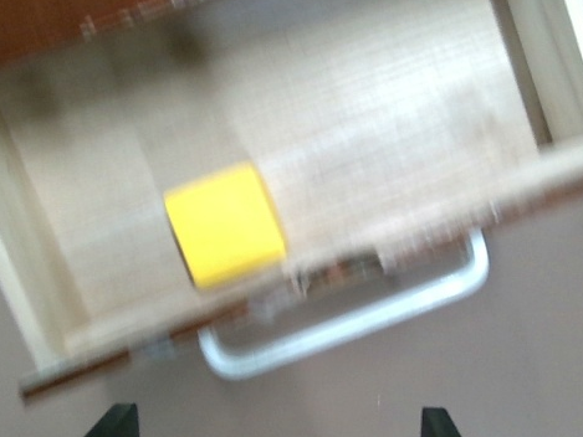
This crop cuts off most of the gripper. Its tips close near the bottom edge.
Operator: Along the gripper's pointing direction, would the drawer @ (413, 82) lie beyond a 290 mm advance? Answer yes or no.
Robot: no
Operator: Would the hand remain short of the block @ (224, 224) following a 150 mm forward move along its axis? Answer yes or no.
Robot: no
Operator: Up or down, and how much, to bring the fingers in line with the block @ (224, 224) in the wrist camera picture? A rough figure will do.
Robot: 60 mm up
Operator: The drawer @ (413, 82) sits on which side of the fingers, left or right?
Robot: right
Operator: For the block @ (224, 224), what's the left/right correction for the gripper? A rough figure will do.
Robot: 35 mm left
Operator: in the cam frame, jaws up or down toward the drawer @ (413, 82)
Robot: up
